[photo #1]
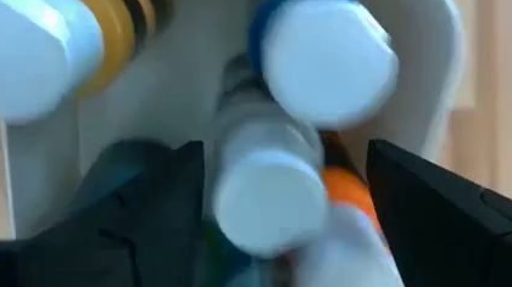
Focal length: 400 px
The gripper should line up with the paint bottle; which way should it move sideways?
left

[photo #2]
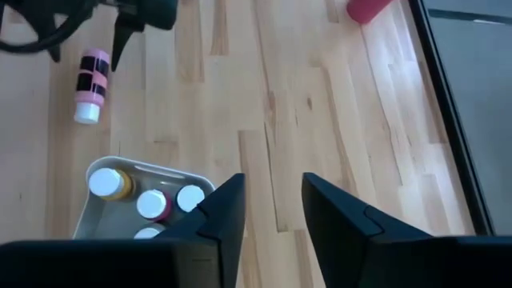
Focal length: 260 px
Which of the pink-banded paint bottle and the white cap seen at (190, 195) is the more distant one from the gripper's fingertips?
the pink-banded paint bottle

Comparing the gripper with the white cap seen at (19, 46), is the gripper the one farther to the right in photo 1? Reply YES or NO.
YES

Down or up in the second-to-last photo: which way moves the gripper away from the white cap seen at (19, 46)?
down

